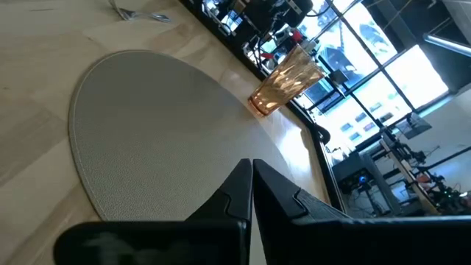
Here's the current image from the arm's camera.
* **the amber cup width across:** 7.0 cm
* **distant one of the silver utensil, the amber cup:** the amber cup
